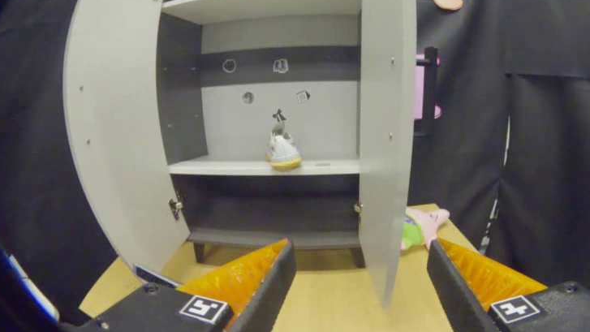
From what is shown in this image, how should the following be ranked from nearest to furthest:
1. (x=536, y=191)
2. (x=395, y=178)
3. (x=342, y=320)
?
(x=395, y=178) < (x=342, y=320) < (x=536, y=191)

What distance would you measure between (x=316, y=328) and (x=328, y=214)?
0.357 metres

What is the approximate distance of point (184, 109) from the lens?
0.681 metres

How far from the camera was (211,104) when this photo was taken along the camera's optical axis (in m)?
0.792

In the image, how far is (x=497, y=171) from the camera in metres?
0.974

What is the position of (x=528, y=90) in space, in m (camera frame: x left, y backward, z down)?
(-0.910, -0.670, -0.333)

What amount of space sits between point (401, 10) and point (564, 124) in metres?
0.886

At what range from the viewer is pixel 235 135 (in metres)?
0.828

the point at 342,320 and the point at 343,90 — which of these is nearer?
the point at 342,320

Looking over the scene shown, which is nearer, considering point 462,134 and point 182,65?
point 182,65

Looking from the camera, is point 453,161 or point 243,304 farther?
point 453,161

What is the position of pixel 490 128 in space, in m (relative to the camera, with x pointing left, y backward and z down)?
(-0.867, -0.907, -0.180)

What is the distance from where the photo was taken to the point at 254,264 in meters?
0.128

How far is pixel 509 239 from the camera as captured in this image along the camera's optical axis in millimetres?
936

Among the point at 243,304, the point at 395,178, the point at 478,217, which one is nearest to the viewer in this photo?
the point at 243,304

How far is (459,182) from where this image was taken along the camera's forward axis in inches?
41.19

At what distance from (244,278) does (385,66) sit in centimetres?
30.2

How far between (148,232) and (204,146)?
416 millimetres

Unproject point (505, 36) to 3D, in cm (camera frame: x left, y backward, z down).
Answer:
(-87.3, -70.2, -63.6)

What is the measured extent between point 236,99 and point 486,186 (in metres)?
1.206

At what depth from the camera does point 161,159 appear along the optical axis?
0.565 meters

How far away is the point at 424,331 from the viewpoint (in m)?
0.401

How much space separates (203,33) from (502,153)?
1.378 meters
